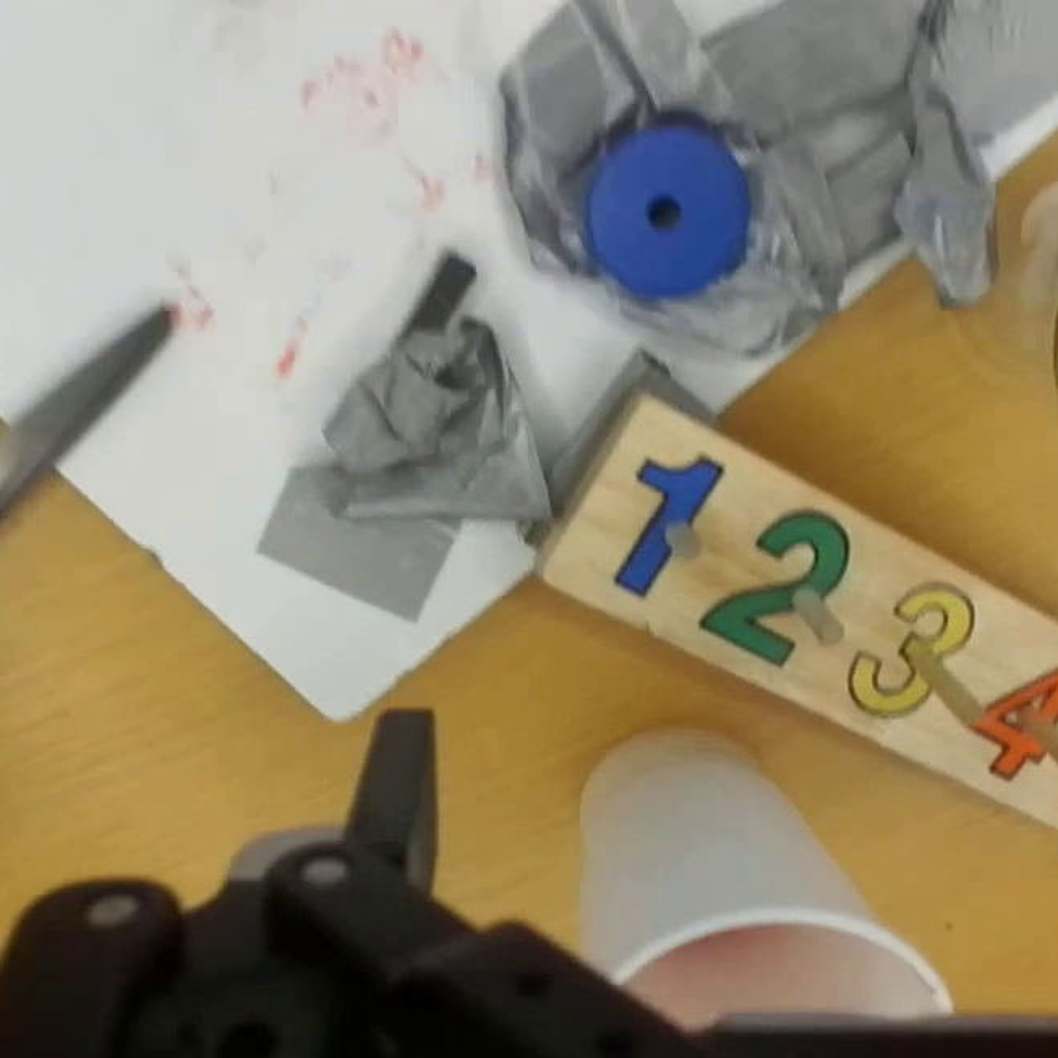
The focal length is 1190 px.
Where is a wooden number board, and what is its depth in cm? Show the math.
Pixel: (885, 618)
Endpoints: (839, 726), (936, 554)
Size in the image = √((936 − 839)² + (726 − 554)²) = 197 px
Physical size ≈ 5.5 cm
Depth = focal length × physical size ÷ size in the image = 1190 × 5.5 ÷ 197 = 33.2 cm
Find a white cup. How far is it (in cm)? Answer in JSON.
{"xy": [699, 843], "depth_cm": 28.2}
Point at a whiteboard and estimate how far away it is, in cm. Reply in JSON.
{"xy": [140, 177], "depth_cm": 27.9}
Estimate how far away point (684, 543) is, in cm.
30.2
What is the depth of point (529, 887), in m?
0.372
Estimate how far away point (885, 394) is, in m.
0.318
